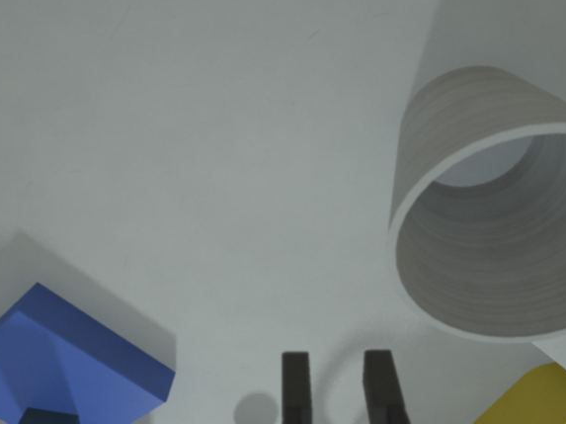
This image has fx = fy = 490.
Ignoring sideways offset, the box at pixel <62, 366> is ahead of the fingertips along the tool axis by 12.9 centimeters.
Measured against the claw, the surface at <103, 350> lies left.
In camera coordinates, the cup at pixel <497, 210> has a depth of 21.2 centimeters.
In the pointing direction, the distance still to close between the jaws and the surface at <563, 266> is 6.0 centimeters.
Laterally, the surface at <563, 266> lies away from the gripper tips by 8.9 centimeters to the right.
